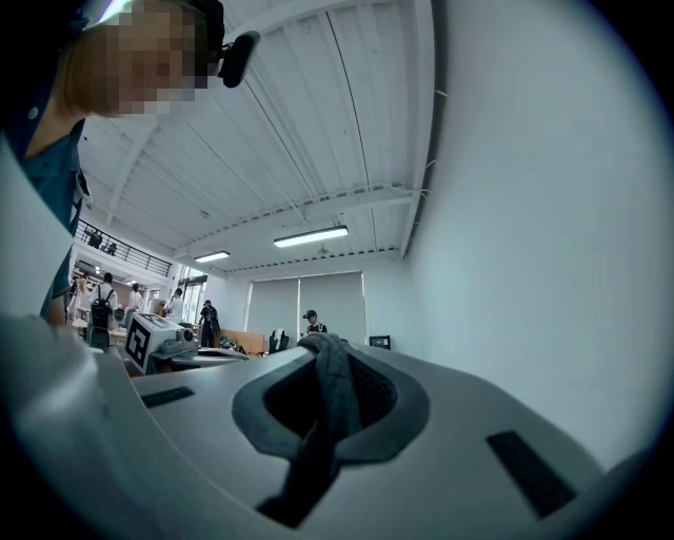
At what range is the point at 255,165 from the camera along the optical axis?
4.820ft

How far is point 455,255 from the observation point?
1279 mm

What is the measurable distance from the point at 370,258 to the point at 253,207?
8.783 feet

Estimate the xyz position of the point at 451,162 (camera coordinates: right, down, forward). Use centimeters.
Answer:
(92.4, -84.1, 100.1)

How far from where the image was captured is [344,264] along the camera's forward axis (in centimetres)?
387.8

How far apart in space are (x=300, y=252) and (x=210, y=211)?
205.9 cm

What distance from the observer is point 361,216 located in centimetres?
245.8

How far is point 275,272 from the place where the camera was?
4.335m

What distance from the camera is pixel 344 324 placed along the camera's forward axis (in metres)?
3.506

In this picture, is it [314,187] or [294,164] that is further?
[314,187]

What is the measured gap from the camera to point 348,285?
380.9cm

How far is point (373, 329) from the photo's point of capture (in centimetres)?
316.7

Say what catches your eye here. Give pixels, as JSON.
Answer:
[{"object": "cloth", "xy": [337, 388]}]

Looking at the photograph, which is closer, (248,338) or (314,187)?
(314,187)

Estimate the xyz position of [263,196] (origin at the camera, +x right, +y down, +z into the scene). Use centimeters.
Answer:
(-101.0, -93.7, 194.0)

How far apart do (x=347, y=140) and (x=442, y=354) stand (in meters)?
2.653

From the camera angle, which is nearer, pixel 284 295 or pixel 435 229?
pixel 435 229

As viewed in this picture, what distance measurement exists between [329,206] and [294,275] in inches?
103.51
